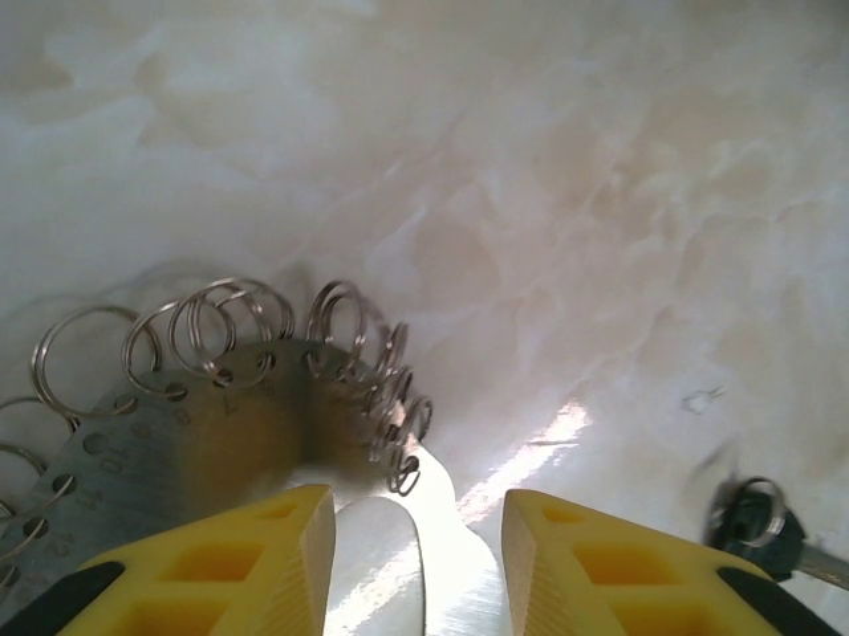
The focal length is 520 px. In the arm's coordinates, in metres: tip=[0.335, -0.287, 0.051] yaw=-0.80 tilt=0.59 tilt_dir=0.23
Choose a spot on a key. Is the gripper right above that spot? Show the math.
Key: pixel (759, 529)
Going straight down, the gripper lands at: (374, 470)
Error right in the picture ≈ 0.109 m
Error up in the picture ≈ -0.022 m
Picture right, in the arm's axes = (cos(yaw), sin(yaw)) = (cos(-0.80), sin(-0.80)) = (0.697, -0.717)
Picture up, in the arm's axes = (-sin(yaw), cos(yaw)) = (0.717, 0.697)
Move = error right × picture right + error up × picture up = 0.109 × (0.697, -0.717) + (-0.022) × (0.717, 0.697) = (0.060, -0.093) m
New position = tip + move = (0.335, -0.287) + (0.060, -0.093) = (0.395, -0.380) m
Distance to move = √(0.060² + (-0.093)²) = 0.111 m
Lined up (within 0.02 m)? 0.111 ≥ 0.02, so no
